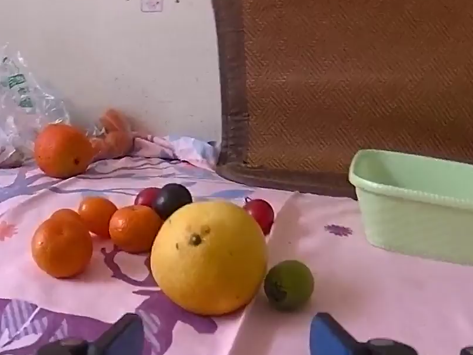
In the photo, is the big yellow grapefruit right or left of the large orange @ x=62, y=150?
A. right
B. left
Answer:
A
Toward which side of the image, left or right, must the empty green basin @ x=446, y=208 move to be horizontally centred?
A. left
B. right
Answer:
A
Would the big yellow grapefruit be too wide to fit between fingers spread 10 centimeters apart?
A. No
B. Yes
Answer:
A
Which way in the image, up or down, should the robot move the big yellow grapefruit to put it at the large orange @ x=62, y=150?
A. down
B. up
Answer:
B
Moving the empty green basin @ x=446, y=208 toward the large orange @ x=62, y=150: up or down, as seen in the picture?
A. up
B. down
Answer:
A
